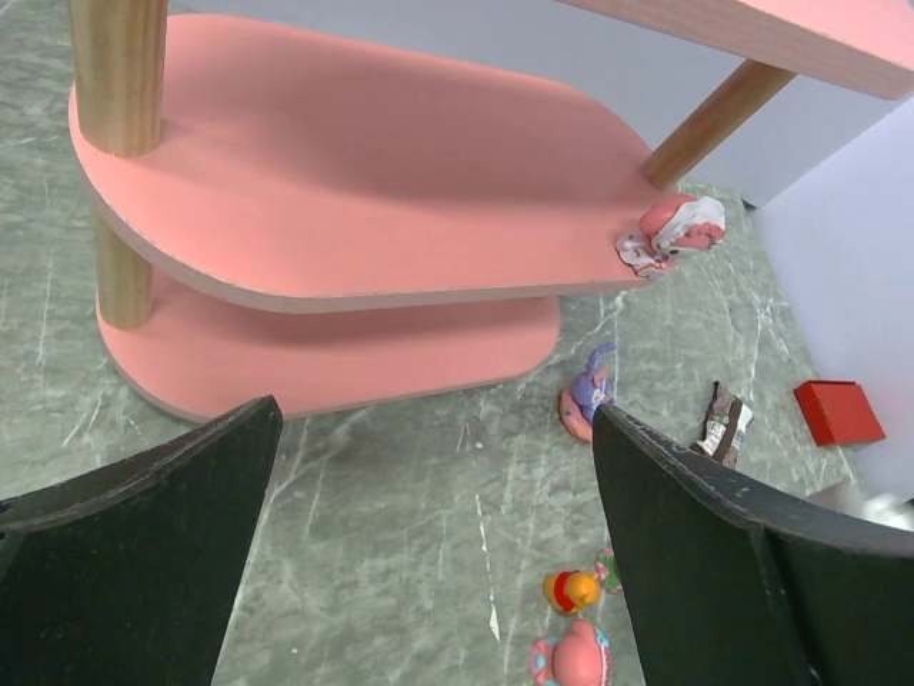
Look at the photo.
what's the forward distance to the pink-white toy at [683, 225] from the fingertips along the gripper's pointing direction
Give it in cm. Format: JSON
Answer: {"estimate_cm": 18.0}
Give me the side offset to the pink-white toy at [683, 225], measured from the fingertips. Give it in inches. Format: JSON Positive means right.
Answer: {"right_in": 5.3}
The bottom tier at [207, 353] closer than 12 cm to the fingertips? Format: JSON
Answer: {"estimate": false}
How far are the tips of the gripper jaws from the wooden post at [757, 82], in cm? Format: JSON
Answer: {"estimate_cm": 34.2}
